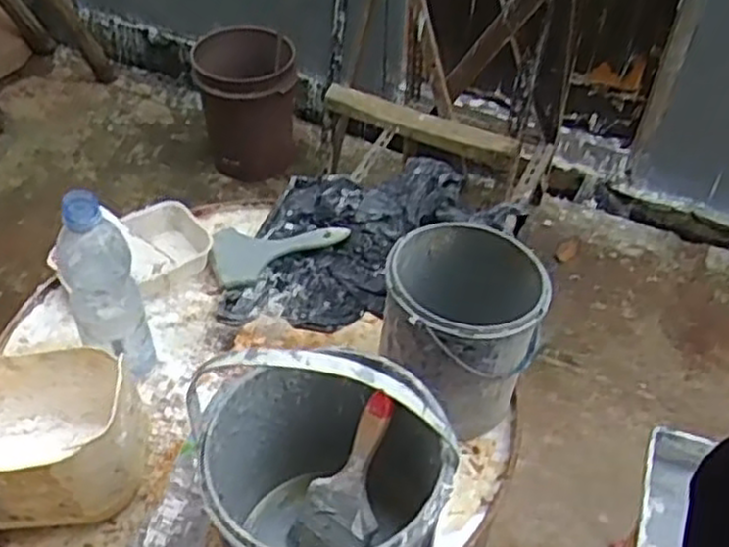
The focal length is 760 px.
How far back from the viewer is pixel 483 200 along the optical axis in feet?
8.458

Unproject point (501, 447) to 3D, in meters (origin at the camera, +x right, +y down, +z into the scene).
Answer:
(0.143, 0.182, 0.796)

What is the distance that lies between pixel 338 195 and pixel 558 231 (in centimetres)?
166.9

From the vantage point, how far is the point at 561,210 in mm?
2646

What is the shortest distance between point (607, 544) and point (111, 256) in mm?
1453

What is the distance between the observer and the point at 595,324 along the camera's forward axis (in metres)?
2.212

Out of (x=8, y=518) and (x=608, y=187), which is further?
(x=608, y=187)

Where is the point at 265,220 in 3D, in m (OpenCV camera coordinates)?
(-0.133, -0.072, 1.019)

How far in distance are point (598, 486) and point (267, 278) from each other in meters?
1.229

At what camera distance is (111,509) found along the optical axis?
68.2 centimetres

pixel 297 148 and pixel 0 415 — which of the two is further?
pixel 297 148

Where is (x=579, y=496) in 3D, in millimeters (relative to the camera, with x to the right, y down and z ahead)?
(512, 531, 1811)

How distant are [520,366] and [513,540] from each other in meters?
1.126

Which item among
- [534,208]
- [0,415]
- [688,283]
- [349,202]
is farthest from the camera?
[534,208]

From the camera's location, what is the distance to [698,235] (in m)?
2.655

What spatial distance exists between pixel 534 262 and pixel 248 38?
1.901 meters

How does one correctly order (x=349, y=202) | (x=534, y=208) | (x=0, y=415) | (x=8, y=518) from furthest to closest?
(x=534, y=208)
(x=349, y=202)
(x=0, y=415)
(x=8, y=518)

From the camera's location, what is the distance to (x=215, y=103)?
246.9 cm

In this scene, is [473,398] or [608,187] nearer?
[473,398]

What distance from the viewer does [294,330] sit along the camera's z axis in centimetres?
87.9

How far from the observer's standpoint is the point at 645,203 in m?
2.697

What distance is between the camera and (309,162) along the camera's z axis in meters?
2.861

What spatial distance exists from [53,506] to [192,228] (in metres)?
0.423
